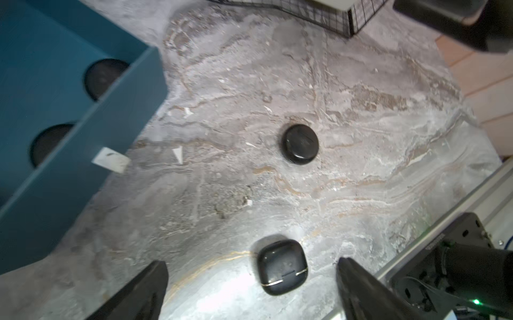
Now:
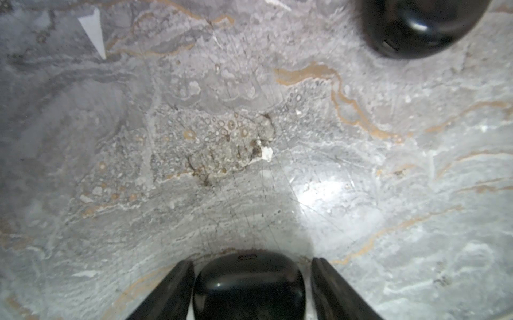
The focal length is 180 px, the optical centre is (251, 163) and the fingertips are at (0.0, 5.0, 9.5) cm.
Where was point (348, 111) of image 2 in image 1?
[281, 183]
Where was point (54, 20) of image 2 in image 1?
[162, 150]
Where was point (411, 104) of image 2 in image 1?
[305, 180]
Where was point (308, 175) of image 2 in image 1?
[268, 211]
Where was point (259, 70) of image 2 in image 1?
[245, 168]
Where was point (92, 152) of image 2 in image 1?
[170, 204]
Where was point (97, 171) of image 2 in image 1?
[170, 213]
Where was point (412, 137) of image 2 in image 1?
[308, 194]
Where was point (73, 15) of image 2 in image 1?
[171, 148]
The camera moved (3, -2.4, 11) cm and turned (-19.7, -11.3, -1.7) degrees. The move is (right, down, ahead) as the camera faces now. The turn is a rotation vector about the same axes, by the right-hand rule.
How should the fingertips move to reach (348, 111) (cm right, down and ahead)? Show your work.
Match in image 1: (281, 183)
Lens distortion: small
Corrected for the turn = (281, 183) rotated by (19.7, 11.3, 1.7) degrees = (321, 121)
Disparity in x = 321 − 348 = -27 px
Pixels from centre = 321 − 251 = 70 px
Depth = (focal length × move right − pixels from centre × move ahead) ÷ disparity = (180 × 3 − 70 × 11) ÷ (-27) = (540 − 770) ÷ (-27) = -230 ÷ (-27) = 8.5 cm
Right of the camera ≈ 4.6 cm
Down from the camera ≈ -2.3 cm
Offset = (right, down, depth) − fingertips = (4.6, -2.3, 8.5) − (0.0, 5.0, 9.5) = (4.6, -7.3, -1.0) cm
Between the fingers? no
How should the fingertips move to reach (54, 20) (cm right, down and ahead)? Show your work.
Match in image 1: (162, 150)
Lens distortion: small
Corrected for the turn = (162, 150) rotated by (19.7, 11.3, 1.7) degrees = (199, 85)
Disparity in x = 199 − 54 = 145 px
Pixels from centre = 199 − 251 = -52 px
Depth = (focal length × move right − pixels from centre × move ahead) ÷ disparity = (180 × 3 − (-52) × 11) ÷ 145 = (540 − (-572)) ÷ 145 = 1112 ÷ 145 = 7.7 cm
Right of the camera ≈ -8.4 cm
Down from the camera ≈ -5.7 cm
Offset = (right, down, depth) − fingertips = (-8.4, -5.7, 7.7) − (0.0, 5.0, 9.5) = (-8.4, -10.7, -1.8) cm
Between the fingers? no
